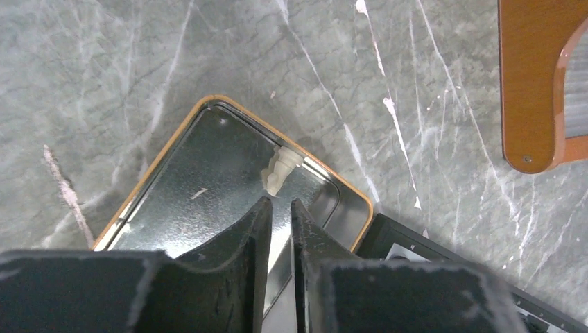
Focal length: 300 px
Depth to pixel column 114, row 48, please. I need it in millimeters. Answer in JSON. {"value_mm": 175}
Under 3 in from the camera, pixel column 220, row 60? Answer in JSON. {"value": false}
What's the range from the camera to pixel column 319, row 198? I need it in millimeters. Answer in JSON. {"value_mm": 214}
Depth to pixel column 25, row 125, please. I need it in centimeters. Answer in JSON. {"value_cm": 16.7}
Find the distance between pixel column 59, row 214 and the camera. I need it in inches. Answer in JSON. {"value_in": 6.9}
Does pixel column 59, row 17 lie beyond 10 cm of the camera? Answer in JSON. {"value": true}
